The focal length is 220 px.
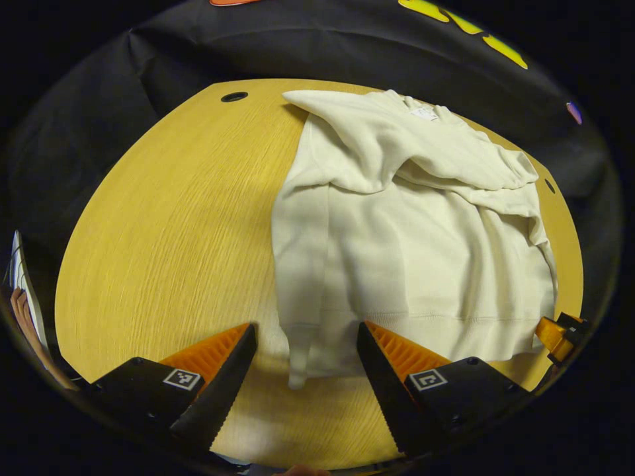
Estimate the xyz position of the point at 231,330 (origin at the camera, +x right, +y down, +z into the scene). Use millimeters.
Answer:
(-57, 71, 121)

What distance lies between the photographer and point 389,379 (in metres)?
0.076

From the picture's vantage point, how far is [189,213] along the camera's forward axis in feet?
0.619

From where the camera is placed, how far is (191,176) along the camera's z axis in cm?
21.3

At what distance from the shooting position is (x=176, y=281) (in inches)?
6.17

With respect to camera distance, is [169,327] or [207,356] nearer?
[207,356]

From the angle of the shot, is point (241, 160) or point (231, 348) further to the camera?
point (241, 160)

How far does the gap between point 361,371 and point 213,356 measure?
0.108 m

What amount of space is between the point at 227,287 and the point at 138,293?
10.7 cm

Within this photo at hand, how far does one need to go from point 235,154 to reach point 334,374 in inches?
10.97

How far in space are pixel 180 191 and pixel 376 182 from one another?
0.703ft

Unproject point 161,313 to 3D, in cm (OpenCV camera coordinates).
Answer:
(-14.3, 7.8, 14.2)

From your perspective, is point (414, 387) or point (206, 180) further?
point (206, 180)

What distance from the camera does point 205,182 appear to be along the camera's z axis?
207mm

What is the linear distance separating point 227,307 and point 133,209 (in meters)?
0.202

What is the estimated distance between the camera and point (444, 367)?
64 millimetres

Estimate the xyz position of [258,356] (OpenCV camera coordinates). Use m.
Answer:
(-0.045, 0.104, 0.135)

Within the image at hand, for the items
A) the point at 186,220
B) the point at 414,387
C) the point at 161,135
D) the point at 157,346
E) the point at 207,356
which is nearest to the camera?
the point at 414,387

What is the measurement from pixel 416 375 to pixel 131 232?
0.296 meters

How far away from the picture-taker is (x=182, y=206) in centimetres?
19.3

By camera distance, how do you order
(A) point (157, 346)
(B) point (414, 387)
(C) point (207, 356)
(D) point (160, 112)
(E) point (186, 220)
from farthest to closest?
(D) point (160, 112) > (E) point (186, 220) > (A) point (157, 346) > (C) point (207, 356) > (B) point (414, 387)

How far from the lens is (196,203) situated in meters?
0.194

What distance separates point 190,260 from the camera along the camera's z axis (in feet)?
0.547
